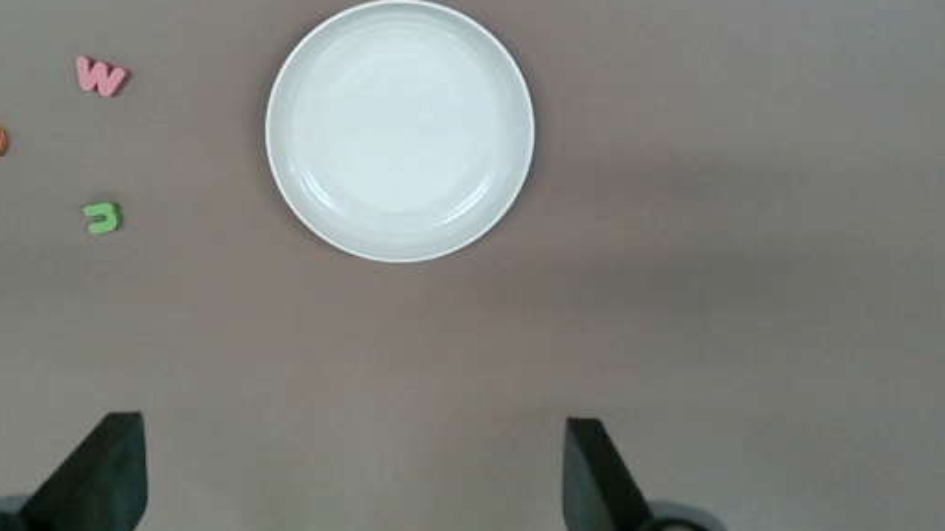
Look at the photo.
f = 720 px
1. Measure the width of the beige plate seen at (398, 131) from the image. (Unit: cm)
around 20.1 cm
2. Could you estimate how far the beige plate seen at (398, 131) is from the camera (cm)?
around 54.6 cm
